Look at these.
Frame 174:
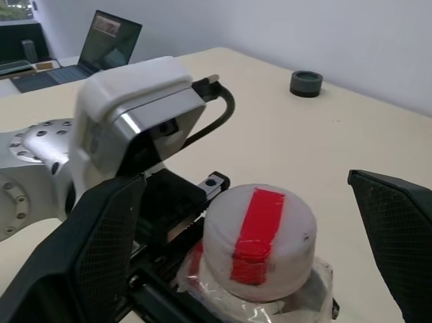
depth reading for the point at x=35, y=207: 197 mm
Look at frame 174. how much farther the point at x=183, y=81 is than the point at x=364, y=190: 33 mm
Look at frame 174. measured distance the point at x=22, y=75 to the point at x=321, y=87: 862 mm
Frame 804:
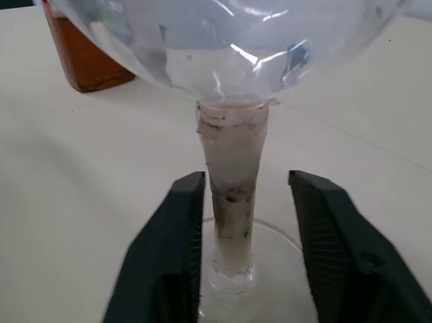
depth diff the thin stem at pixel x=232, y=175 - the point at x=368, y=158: -104 mm
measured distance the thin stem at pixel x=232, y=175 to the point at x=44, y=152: 156 mm
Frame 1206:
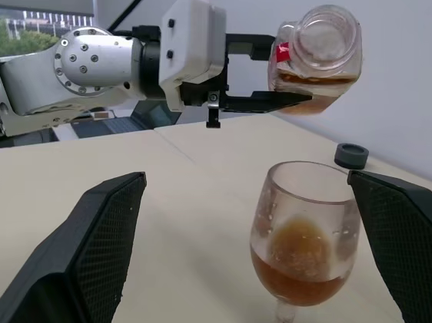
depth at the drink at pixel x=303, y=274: 199 mm
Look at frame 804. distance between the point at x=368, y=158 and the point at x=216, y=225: 130 mm
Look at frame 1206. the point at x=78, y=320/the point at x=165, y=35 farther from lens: The point at x=165, y=35
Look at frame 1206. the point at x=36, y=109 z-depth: 236 mm
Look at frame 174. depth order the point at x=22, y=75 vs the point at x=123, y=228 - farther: The point at x=22, y=75
